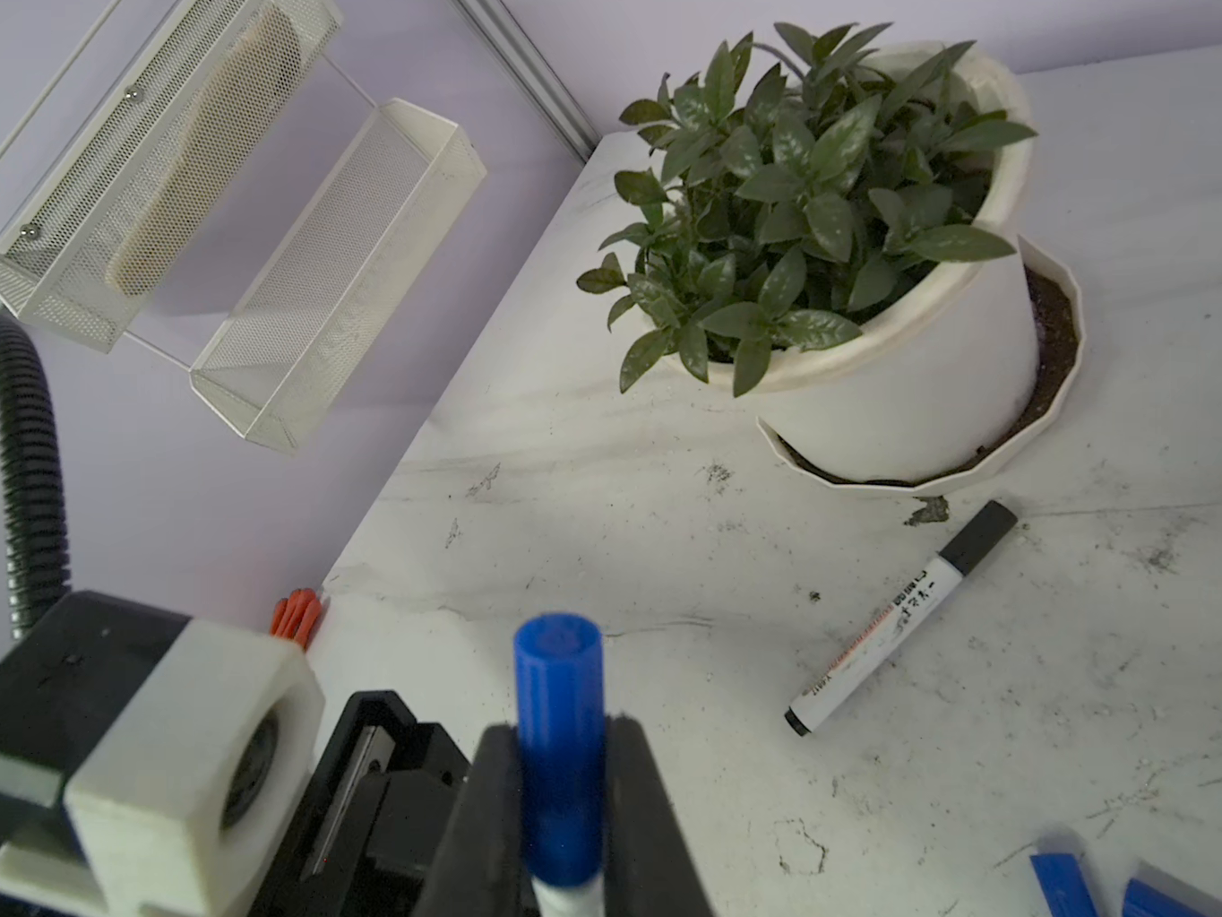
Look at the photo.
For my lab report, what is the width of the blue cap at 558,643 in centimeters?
1.2
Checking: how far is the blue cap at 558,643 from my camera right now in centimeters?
8.3
